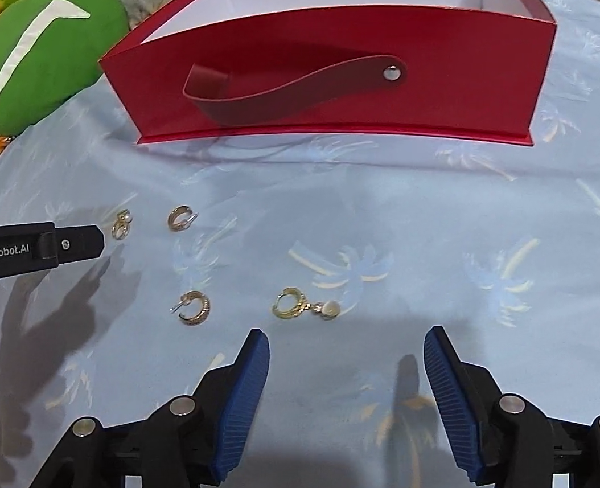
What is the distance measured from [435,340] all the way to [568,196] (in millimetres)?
143

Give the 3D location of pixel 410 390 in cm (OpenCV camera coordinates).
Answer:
(4.3, 5.9, 12.7)

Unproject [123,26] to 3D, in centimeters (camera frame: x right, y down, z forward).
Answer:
(-35.2, -40.9, 52.0)

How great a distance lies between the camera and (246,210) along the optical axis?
206 millimetres

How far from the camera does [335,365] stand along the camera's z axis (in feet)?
0.463

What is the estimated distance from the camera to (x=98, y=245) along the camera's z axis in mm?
181

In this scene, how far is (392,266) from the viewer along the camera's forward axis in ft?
0.537

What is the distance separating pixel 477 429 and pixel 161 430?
72 mm

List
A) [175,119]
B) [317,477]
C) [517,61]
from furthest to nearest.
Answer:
1. [175,119]
2. [517,61]
3. [317,477]

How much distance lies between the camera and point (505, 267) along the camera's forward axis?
149 millimetres

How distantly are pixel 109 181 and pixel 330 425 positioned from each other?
256 millimetres

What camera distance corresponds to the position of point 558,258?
0.144 metres

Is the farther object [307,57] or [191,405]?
[307,57]

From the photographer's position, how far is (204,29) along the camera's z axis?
191 millimetres

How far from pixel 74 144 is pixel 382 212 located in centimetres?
36.1

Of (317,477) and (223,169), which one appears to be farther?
(223,169)

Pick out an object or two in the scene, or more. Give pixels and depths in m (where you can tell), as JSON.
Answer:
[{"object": "plain gold hoop", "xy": [196, 306]}, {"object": "pearl drop", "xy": [303, 303], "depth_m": 0.162}, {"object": "dark red strap", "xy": [287, 86], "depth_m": 0.188}]

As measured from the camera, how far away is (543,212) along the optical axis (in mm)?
162
